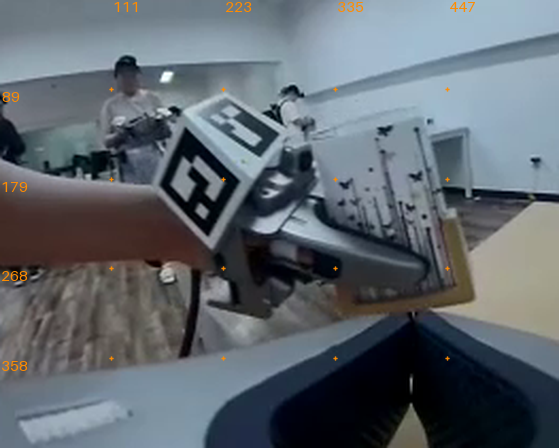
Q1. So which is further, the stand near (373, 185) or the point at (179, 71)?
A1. The more distant is the point at (179, 71).

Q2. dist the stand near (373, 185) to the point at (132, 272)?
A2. Roughly 3.21 m.

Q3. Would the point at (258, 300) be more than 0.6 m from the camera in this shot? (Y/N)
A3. N.

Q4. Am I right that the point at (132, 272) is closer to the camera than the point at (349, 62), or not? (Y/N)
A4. Y.

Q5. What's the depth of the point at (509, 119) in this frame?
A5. Close to 2.11 m.

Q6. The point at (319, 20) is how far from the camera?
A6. Estimated at 3.87 m.

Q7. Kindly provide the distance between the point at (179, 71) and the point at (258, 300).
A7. It's about 5.22 m.

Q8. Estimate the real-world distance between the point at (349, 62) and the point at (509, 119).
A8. Roughly 2.20 m in a straight line.

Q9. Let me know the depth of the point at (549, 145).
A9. I'd say 1.86 m.

